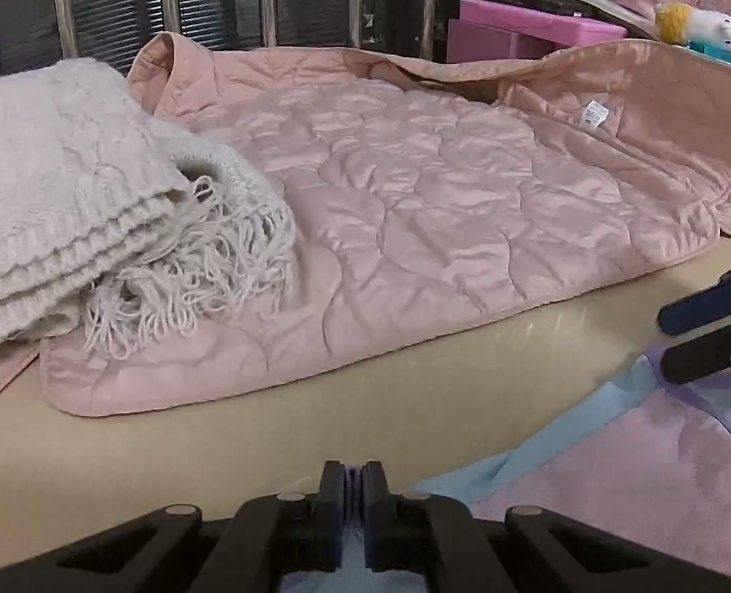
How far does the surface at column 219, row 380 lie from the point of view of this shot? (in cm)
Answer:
23.0cm
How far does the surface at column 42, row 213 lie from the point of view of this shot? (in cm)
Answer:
22.3cm
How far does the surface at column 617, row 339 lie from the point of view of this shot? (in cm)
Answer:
26.6cm
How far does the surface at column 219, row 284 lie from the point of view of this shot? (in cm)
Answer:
26.2cm
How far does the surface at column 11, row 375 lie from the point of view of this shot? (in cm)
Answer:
22.9cm
